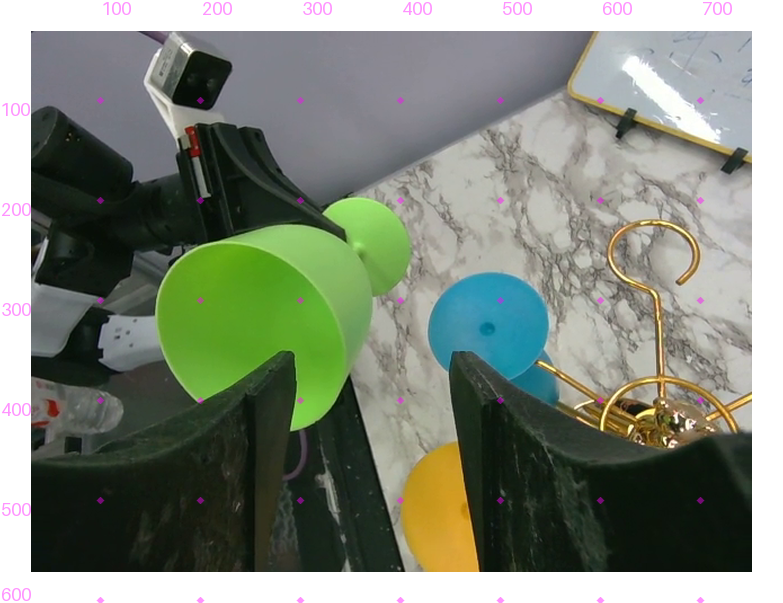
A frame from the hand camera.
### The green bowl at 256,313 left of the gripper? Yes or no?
yes

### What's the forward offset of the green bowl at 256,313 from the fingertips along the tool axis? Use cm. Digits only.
5.1

